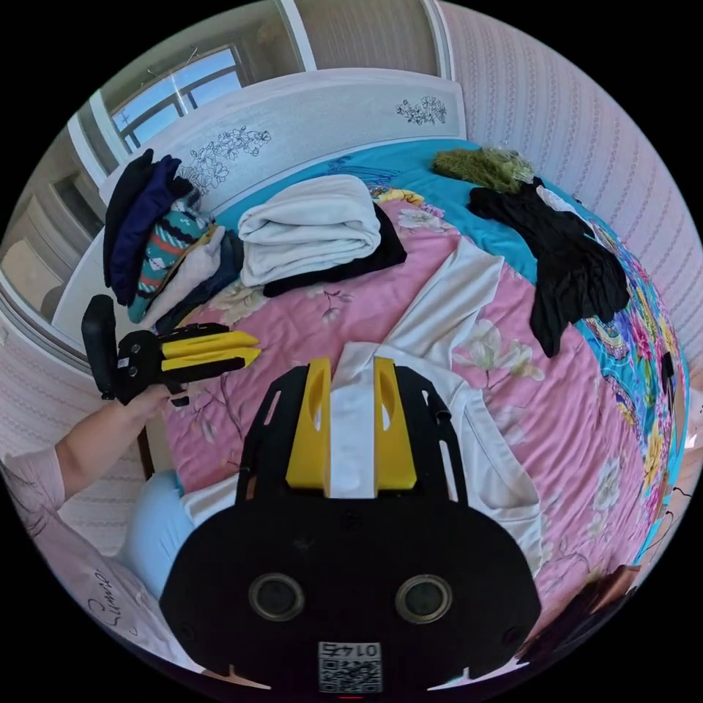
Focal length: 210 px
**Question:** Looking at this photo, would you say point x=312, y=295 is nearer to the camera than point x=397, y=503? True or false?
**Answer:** false

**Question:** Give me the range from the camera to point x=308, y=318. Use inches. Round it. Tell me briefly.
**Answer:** I'd say 18 inches.

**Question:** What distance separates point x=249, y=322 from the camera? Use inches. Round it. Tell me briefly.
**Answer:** It's roughly 19 inches from the lens.

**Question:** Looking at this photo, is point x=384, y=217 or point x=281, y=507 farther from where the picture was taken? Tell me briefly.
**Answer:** Point x=384, y=217 is deeper.

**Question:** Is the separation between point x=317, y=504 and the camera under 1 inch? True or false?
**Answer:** false

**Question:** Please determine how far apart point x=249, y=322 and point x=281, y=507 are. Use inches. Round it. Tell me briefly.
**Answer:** Somewhere around 20 inches.

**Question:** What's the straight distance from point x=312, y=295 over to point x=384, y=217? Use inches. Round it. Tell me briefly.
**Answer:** It comes to 16 inches.

